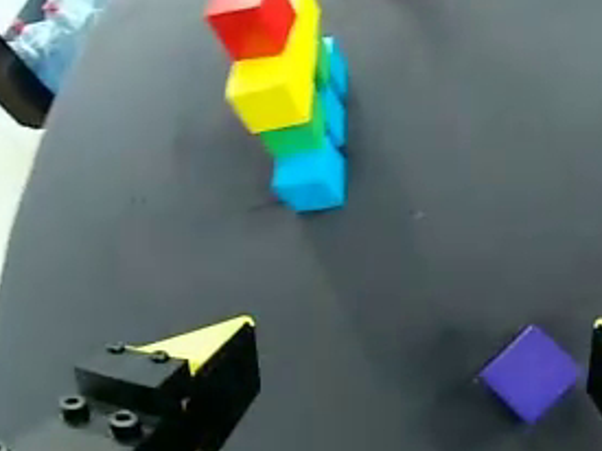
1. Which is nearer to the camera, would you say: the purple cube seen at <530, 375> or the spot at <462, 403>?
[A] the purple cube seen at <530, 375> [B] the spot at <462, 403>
[A] the purple cube seen at <530, 375>
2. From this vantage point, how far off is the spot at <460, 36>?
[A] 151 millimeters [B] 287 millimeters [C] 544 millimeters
[B] 287 millimeters
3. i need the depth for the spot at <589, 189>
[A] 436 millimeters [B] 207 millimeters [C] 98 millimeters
[B] 207 millimeters
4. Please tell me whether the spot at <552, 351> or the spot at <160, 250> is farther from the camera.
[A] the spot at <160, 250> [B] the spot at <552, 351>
[A] the spot at <160, 250>
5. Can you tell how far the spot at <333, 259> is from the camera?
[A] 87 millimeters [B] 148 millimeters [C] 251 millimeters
[C] 251 millimeters
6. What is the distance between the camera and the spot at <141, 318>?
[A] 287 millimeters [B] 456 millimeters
[A] 287 millimeters
